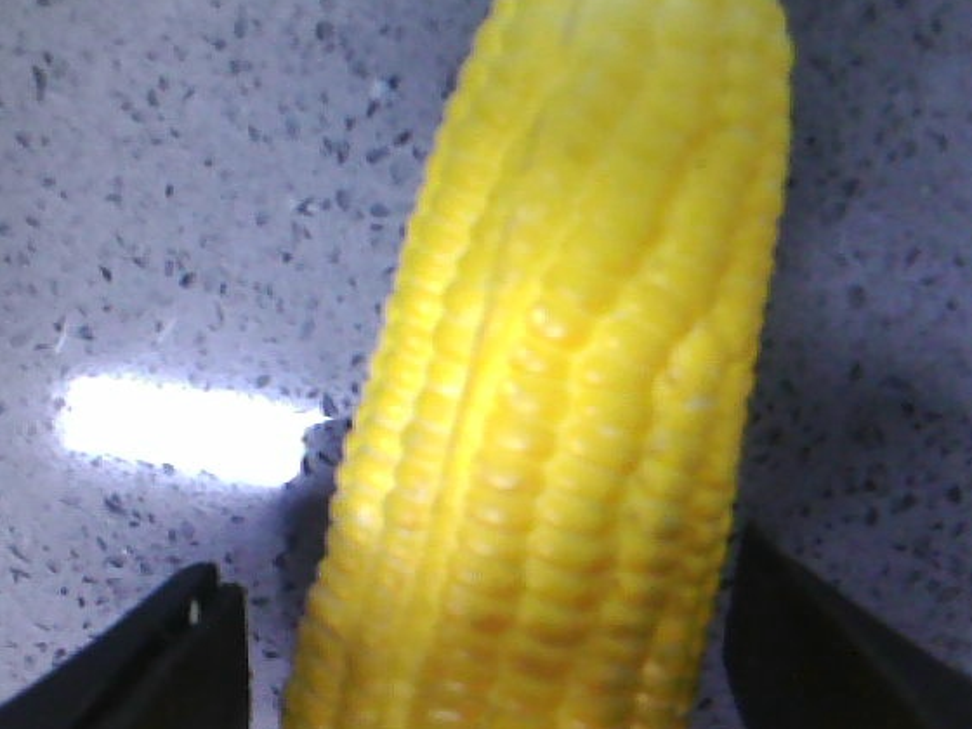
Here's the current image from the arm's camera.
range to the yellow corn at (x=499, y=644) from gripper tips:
24 millimetres.
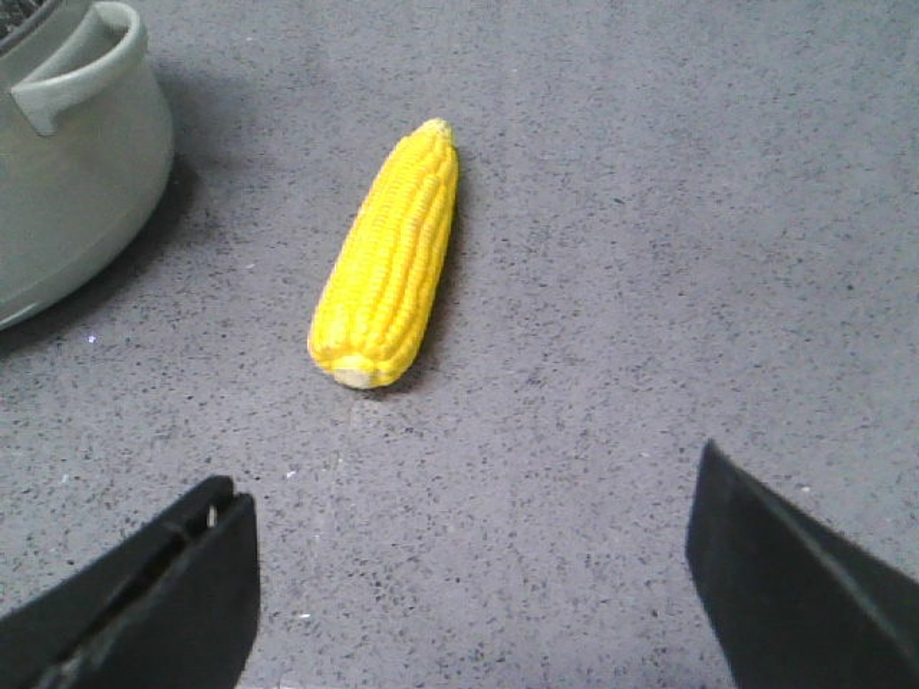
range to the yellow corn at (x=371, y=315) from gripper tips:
203 millimetres.
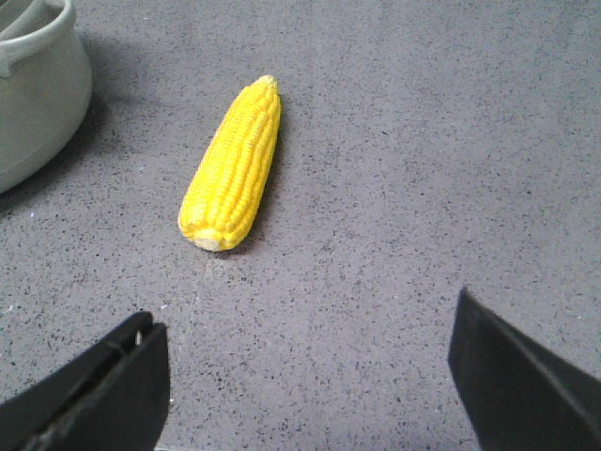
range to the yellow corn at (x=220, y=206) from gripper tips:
203 millimetres.
